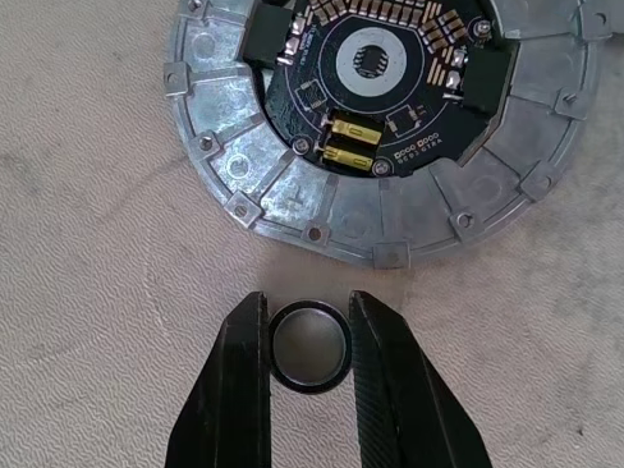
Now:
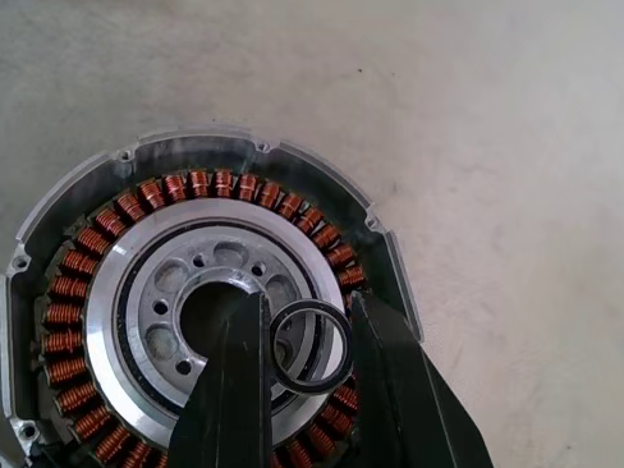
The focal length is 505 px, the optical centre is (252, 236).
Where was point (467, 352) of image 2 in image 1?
out of view
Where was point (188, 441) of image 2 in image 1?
on the gripper
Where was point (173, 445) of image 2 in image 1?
on the gripper
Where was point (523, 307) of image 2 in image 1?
out of view
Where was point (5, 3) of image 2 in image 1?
out of view
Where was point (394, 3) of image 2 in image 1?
out of view
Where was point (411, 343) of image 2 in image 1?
on the gripper
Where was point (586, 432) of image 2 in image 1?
out of view
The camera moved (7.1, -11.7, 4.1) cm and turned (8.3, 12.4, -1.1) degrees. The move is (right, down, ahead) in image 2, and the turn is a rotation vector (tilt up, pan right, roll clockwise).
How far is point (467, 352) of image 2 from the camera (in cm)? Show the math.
In image 1: out of view, so can't triangulate
Depth ≈ 14.9 cm
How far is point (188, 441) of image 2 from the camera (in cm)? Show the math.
In image 1: it moves with the camera, so can't triangulate
Depth ≈ 6.4 cm
